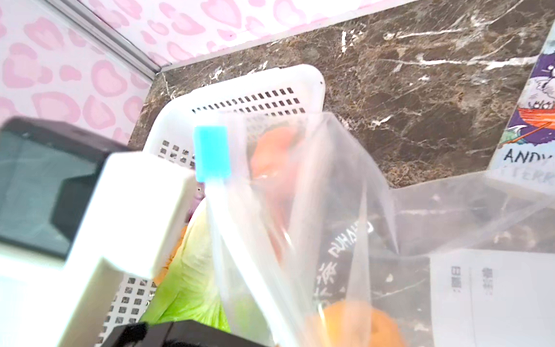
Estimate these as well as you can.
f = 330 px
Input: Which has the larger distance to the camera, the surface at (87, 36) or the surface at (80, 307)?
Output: the surface at (87, 36)
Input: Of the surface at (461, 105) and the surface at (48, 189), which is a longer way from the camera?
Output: The farther one is the surface at (461, 105).
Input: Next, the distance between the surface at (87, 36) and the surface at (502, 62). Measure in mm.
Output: The distance is about 761 millimeters.
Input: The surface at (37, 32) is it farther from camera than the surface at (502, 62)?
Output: Yes.
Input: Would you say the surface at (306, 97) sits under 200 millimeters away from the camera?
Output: No.
